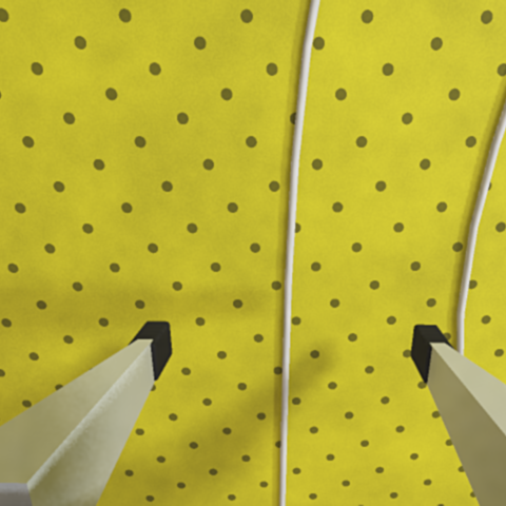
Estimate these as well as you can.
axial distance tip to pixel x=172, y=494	4.2 cm
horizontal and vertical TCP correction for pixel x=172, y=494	7.2 cm left; 12.8 cm down
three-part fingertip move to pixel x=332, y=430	2.2 cm right; 8.2 cm down; 4.2 cm forward
